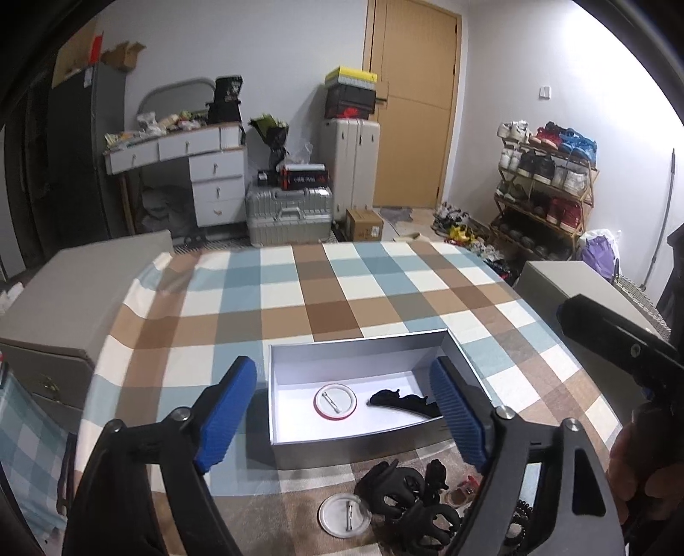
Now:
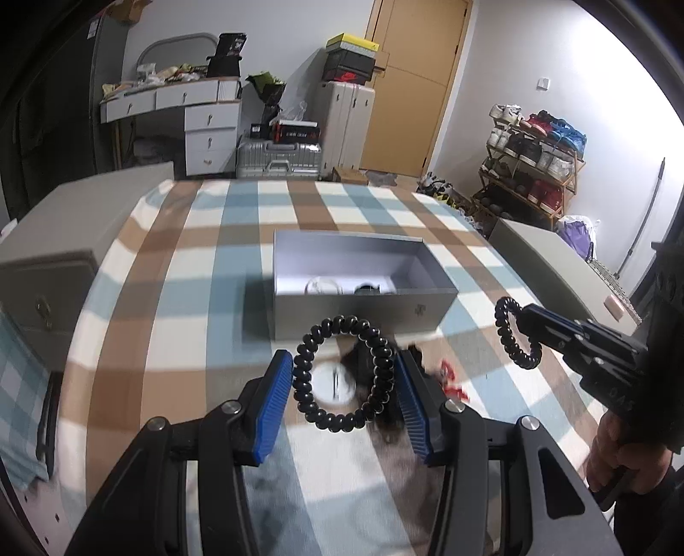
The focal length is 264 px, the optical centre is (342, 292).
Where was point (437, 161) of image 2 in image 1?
[450, 189]
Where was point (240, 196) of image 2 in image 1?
[241, 270]
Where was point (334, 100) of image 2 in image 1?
[339, 138]
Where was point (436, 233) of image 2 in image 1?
[460, 295]
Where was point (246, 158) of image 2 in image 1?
[255, 208]
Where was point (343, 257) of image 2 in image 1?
[354, 362]
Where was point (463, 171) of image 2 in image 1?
[477, 198]
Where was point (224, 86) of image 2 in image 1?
[226, 132]
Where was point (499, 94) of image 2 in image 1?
[502, 111]
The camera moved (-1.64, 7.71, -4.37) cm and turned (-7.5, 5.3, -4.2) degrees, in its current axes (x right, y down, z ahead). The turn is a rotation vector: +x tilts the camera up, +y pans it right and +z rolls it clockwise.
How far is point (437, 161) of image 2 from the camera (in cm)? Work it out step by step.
In image 1: (450, 189)
Lens distortion: too large to triangulate
Estimated depth ≈ 227.2 cm
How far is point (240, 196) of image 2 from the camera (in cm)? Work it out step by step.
In image 1: (241, 270)
Lens distortion: too large to triangulate
Estimated depth ≈ 46.4 cm
